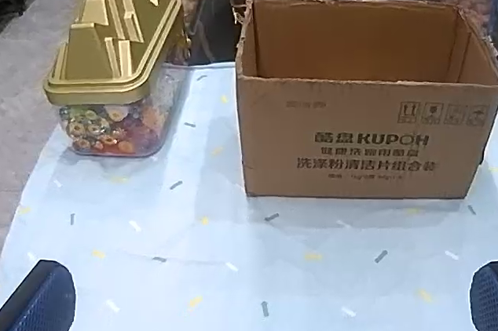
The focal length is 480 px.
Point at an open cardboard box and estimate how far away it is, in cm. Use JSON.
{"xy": [369, 101], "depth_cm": 39.2}
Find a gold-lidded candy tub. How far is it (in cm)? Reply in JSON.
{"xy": [118, 74], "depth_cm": 47.3}
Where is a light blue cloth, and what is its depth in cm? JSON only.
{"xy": [318, 301], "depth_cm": 39.6}
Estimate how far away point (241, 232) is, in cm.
45.4
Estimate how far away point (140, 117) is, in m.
0.510
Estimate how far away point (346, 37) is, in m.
0.515
